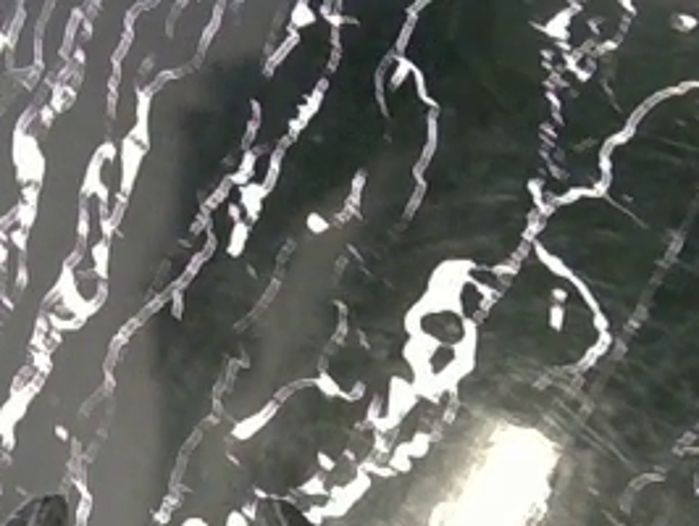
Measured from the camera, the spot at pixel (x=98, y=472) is 38.1 cm away.
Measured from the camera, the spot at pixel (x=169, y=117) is 41.4 cm away.
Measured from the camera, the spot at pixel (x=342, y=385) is 34.3 cm away.
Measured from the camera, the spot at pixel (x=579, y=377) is 30.8 cm away.
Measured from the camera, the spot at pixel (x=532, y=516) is 30.2 cm away.
